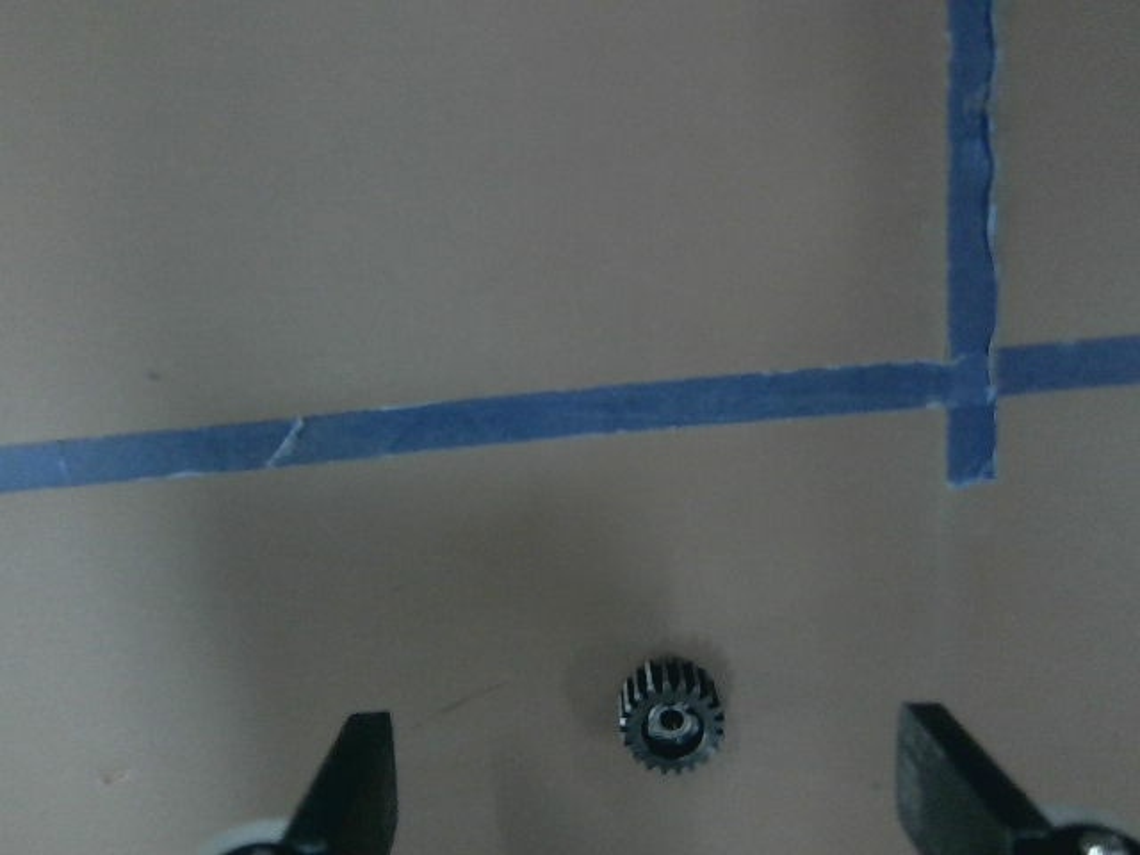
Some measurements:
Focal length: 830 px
depth at the gear - 17.5 cm.
the gear physical width - 2.2 cm.
